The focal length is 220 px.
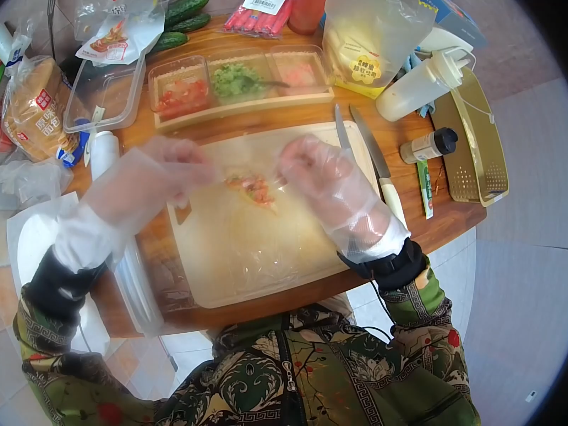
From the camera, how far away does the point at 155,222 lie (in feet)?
0.93

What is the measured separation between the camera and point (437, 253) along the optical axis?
1.28 meters

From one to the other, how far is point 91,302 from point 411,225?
23.40 inches

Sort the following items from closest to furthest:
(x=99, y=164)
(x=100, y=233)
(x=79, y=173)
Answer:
(x=100, y=233) → (x=99, y=164) → (x=79, y=173)

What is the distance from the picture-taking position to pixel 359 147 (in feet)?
1.13

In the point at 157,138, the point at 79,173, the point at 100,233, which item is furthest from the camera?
the point at 79,173

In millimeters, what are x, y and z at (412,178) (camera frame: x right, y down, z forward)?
(258, -69, 378)

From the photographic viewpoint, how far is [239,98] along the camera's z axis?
0.29 meters

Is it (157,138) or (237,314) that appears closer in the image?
(157,138)

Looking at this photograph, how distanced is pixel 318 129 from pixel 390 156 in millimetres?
152

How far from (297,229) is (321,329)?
175mm

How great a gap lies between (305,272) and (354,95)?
328 mm

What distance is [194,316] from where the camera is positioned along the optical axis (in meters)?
0.30

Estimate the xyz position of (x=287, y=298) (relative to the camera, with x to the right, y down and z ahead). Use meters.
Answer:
(0.007, 0.133, 0.325)

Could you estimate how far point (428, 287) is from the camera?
23.0 cm

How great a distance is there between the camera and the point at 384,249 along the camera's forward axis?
8.76 inches

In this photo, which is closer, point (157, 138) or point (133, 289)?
point (157, 138)

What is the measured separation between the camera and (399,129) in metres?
0.37

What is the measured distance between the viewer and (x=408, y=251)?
0.22 meters

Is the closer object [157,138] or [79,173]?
[157,138]

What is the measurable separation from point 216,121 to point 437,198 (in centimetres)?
45.8

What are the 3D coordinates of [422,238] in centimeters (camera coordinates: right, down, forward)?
(29.0, 4.9, 38.7)

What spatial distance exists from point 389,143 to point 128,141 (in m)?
0.46
